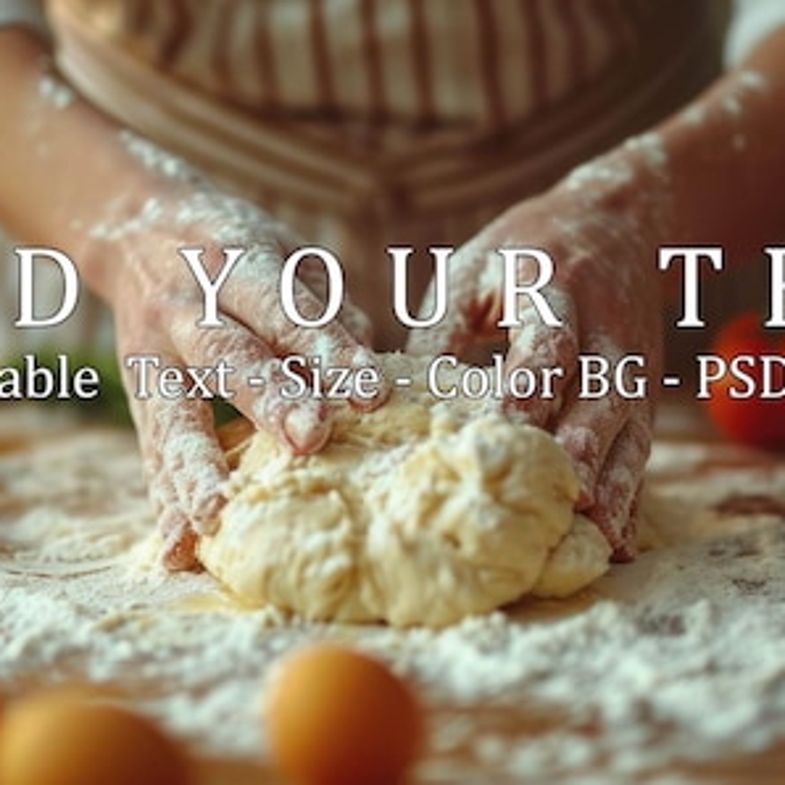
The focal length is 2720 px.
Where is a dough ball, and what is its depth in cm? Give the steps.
Pixel: (404, 514)
Opposite edges: (198, 546), (572, 499)
Apparent size = √((572 - 198)² + (546 - 499)²) = 377 px
Physical size ≈ 14.9 cm
Distance from the camera = focal length × physical size / apparent size = 2720 × 14.9 / 377 = 107.5 cm
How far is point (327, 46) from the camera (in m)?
1.43
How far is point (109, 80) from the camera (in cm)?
149.9
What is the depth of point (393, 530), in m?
1.06
